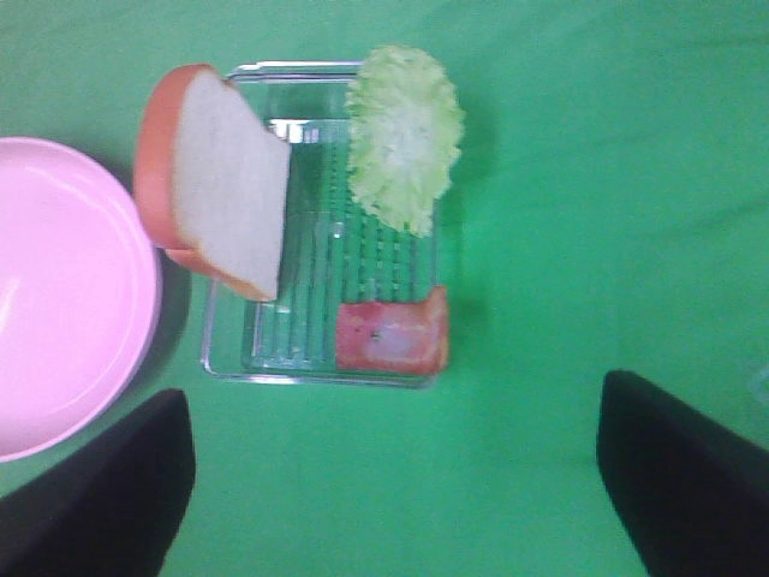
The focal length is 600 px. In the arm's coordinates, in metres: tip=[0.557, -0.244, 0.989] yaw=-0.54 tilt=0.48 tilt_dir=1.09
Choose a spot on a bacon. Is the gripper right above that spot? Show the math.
Bacon: pixel (399, 337)
Going straight down, the gripper lands at: (386, 365)
Error right in the image ≈ 0.007 m
Error up in the image ≈ 0.017 m
Image right, in the arm's axes = (cos(yaw), sin(yaw)) = (cos(-0.54), sin(-0.54)) = (0.858, -0.514)
Image up, in the arm's axes = (-sin(yaw), cos(yaw)) = (0.514, 0.858)
Move = error right * image right + error up * image up = 0.007 * (0.858, -0.514) + 0.017 * (0.514, 0.858) = (0.015, 0.011) m
New position = tip + move = (0.557, -0.244) + (0.015, 0.011) = (0.572, -0.233) m
Length of the move = sqrt(0.015^2 + 0.011^2) = 0.019 m
Lined up (within 0.02 m)? 0.019 < 0.02, so yes
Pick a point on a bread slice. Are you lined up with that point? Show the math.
Bread slice: pixel (209, 168)
Going straight down, the gripper lands at: (386, 365)
Error right in the image ≈ -0.090 m
Error up in the image ≈ 0.100 m
Image right, in the arm's axes = (cos(yaw), sin(yaw)) = (cos(-0.54), sin(-0.54)) = (0.858, -0.514)
Image up, in the arm's axes = (-sin(yaw), cos(yaw)) = (0.514, 0.858)
Move = error right * image right + error up * image up = -0.090 * (0.858, -0.514) + 0.100 * (0.514, 0.858) = (-0.026, 0.132) m
New position = tip + move = (0.557, -0.244) + (-0.026, 0.132) = (0.531, -0.112) m
Length of the move = sqrt((-0.026)^2 + 0.132^2) = 0.135 m
Lined up (within 0.02 m)? 0.135 >= 0.02, so no
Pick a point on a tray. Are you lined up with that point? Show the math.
Tray: pixel (343, 257)
Going straight down, the gripper lands at: (386, 365)
Error right in the image ≈ -0.029 m
Error up in the image ≈ 0.068 m
Image right, in the arm's axes = (cos(yaw), sin(yaw)) = (cos(-0.54), sin(-0.54)) = (0.858, -0.514)
Image up, in the arm's axes = (-sin(yaw), cos(yaw)) = (0.514, 0.858)
Move = error right * image right + error up * image up = -0.029 * (0.858, -0.514) + 0.068 * (0.514, 0.858) = (0.010, 0.073) m
New position = tip + move = (0.557, -0.244) + (0.010, 0.073) = (0.567, -0.171) m
Length of the move = sqrt(0.010^2 + 0.073^2) = 0.074 m
Lined up (within 0.02 m)? 0.074 >= 0.02, so no
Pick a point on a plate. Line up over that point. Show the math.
Plate: pixel (78, 259)
Going straight down, the gripper lands at: (386, 365)
Error right in the image ≈ -0.202 m
Error up in the image ≈ 0.067 m
Image right, in the arm's axes = (cos(yaw), sin(yaw)) = (cos(-0.54), sin(-0.54)) = (0.858, -0.514)
Image up, in the arm's axes = (-sin(yaw), cos(yaw)) = (0.514, 0.858)
Move = error right * image right + error up * image up = -0.202 * (0.858, -0.514) + 0.067 * (0.514, 0.858) = (-0.139, 0.161) m
New position = tip + move = (0.557, -0.244) + (-0.139, 0.161) = (0.418, -0.083) m
Length of the move = sqrt((-0.139)^2 + 0.161^2) = 0.213 m
Lined up to begin with (within 0.02 m)? 0.213 >= 0.02, so no
